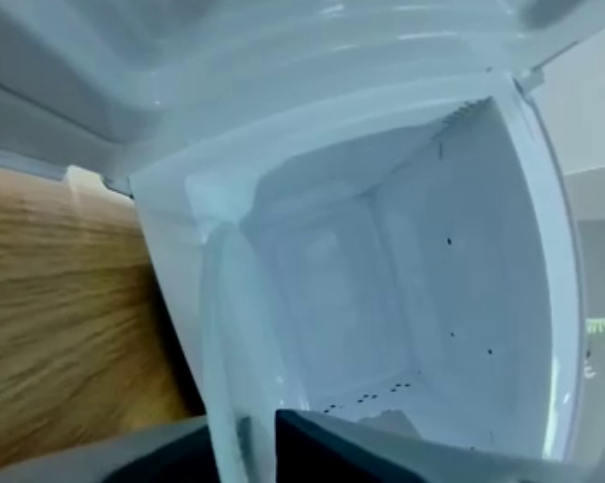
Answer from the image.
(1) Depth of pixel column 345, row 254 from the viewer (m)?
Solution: The depth is 0.38 m.
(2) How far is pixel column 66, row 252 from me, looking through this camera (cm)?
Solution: Its depth is about 8 cm.
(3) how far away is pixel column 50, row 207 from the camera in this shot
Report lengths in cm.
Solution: About 7 cm from the camera.
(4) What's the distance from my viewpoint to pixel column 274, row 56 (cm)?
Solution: Approximately 8 cm.
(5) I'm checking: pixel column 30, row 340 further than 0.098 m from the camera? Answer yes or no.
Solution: No.
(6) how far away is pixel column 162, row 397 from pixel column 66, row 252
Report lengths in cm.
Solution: It comes to 8 cm.
